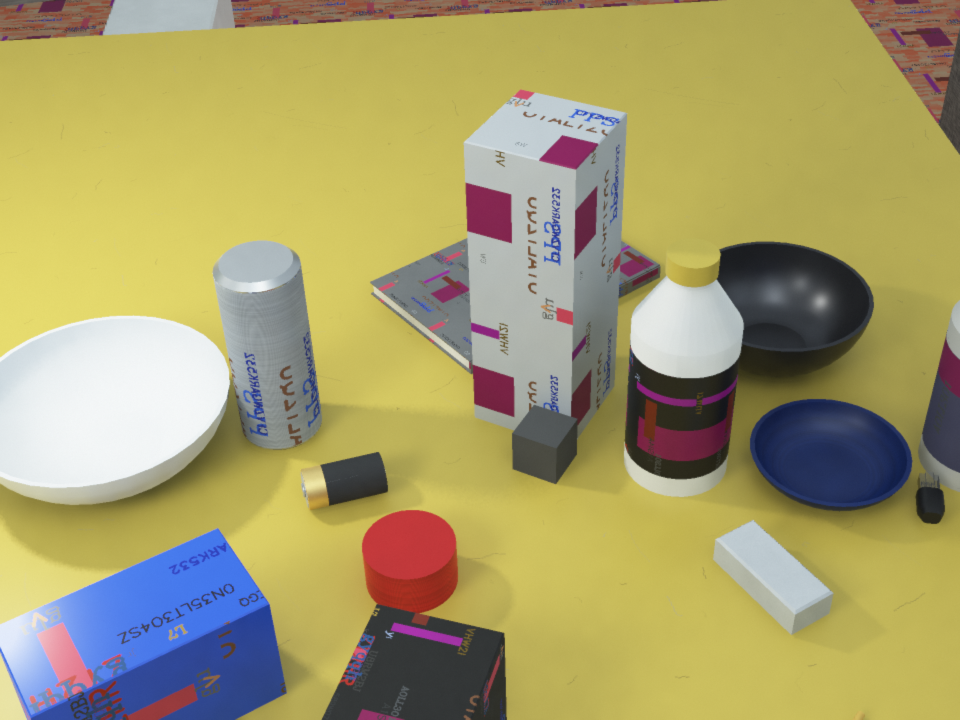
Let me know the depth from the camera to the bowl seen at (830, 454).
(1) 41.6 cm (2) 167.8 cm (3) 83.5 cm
(3)
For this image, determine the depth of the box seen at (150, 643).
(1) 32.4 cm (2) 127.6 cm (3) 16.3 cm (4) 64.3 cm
(4)
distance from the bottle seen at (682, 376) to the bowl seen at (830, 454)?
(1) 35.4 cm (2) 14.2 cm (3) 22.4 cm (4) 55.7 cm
(2)
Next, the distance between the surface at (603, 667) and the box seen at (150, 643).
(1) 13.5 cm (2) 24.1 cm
(2)
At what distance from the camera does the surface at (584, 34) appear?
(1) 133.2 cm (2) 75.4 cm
(1)
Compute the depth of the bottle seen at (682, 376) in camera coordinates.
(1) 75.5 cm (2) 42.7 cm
(1)
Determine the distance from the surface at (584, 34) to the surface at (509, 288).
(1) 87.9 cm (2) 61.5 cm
(2)
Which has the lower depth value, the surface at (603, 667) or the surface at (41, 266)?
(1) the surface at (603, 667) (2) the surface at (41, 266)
(1)
